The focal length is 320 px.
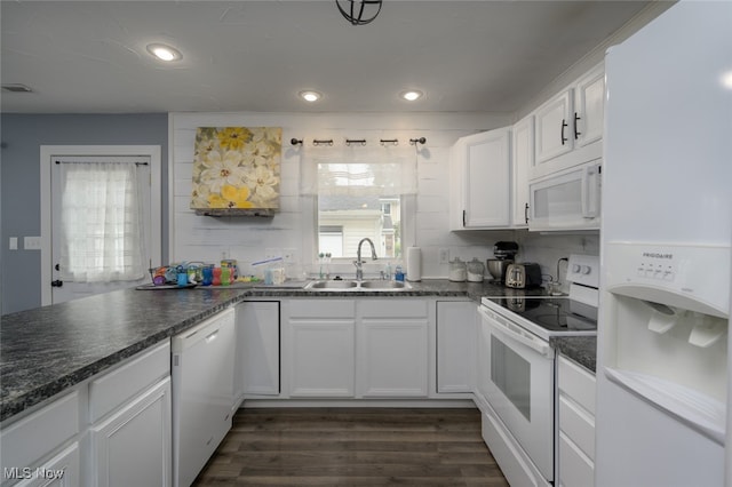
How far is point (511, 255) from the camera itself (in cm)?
280

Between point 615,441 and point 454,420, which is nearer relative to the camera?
point 615,441

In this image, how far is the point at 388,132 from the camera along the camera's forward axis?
2.96 meters

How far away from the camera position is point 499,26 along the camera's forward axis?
1759 mm

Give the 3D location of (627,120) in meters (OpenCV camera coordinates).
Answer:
(0.65, -0.31, 0.80)

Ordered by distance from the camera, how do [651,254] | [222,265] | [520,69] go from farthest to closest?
[222,265]
[520,69]
[651,254]

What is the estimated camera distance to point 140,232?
117 inches

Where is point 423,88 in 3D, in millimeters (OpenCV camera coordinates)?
(444, -1192, 2473)

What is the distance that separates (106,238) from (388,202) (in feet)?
8.55

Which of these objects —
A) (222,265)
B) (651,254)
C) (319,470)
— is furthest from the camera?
(222,265)

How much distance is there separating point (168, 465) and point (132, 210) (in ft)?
7.86

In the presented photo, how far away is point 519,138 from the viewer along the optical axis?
2.25m

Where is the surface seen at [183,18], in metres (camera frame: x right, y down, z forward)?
(-0.96, -1.18, 1.69)

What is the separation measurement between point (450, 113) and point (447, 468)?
8.93 ft

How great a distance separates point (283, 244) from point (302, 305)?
819 mm

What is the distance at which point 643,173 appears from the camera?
29.8 inches

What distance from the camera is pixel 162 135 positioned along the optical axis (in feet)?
9.71

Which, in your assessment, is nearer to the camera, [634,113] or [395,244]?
[634,113]

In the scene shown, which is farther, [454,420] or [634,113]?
[454,420]

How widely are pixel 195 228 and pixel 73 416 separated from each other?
2291 millimetres

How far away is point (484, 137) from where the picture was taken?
253 cm

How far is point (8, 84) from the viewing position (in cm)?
237

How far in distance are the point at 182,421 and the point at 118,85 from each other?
96.5 inches
